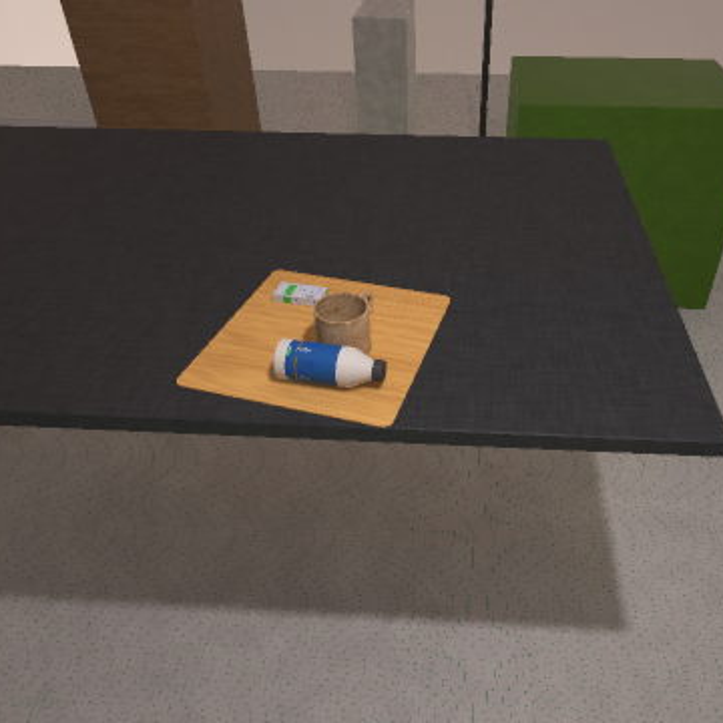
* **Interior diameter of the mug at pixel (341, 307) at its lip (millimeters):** 70
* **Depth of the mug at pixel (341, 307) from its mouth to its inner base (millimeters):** 67
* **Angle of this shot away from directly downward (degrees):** 52
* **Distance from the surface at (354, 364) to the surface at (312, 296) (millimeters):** 225
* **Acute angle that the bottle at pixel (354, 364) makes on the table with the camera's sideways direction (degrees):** 16
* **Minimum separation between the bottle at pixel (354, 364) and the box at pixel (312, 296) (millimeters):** 139
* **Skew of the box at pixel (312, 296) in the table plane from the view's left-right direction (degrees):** 16
